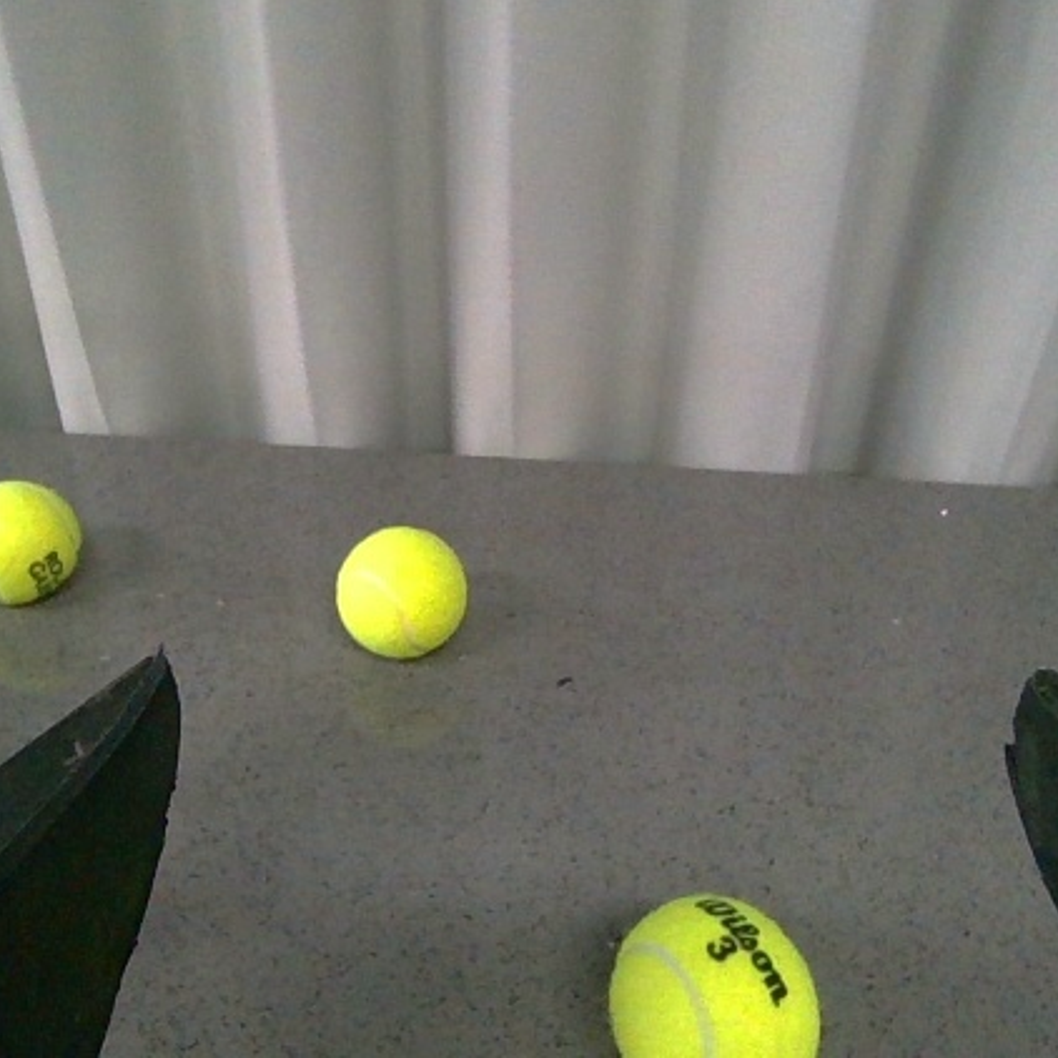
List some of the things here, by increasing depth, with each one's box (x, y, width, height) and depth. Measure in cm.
- yellow tennis ball: [609, 895, 211, 163]; 31.0 cm
- yellow tennis ball: [336, 526, 130, 133]; 50.3 cm

